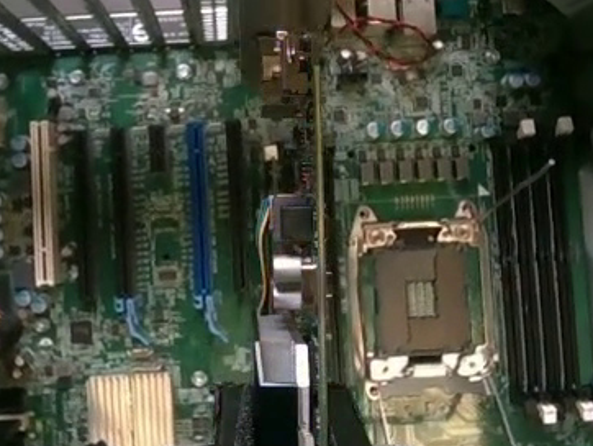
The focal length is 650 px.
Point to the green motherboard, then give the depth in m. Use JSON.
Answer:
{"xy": [153, 240], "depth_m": 0.344}

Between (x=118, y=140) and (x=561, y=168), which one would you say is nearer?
(x=118, y=140)

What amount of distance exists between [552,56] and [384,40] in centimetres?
9.4

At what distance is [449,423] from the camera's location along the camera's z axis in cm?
36.2

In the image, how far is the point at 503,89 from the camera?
1.185ft

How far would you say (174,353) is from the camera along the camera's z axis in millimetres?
346

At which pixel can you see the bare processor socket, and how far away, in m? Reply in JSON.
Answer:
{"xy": [423, 295], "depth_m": 0.358}

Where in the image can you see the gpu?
(289, 253)

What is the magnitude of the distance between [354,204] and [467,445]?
0.462 ft

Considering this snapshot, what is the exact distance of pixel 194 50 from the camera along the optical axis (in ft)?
1.130

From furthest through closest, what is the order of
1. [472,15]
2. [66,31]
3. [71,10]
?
[472,15], [66,31], [71,10]

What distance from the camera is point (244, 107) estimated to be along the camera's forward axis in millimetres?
348

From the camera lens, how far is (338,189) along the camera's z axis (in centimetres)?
35.4

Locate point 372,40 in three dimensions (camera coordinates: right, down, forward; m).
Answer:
(0.042, -0.100, 0.352)

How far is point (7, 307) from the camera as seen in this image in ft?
1.088

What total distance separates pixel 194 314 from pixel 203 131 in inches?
3.84

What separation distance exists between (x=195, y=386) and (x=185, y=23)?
188 millimetres

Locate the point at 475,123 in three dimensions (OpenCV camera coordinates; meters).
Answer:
(0.097, -0.055, 0.359)

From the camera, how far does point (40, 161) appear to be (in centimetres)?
32.5

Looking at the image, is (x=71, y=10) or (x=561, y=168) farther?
(x=561, y=168)
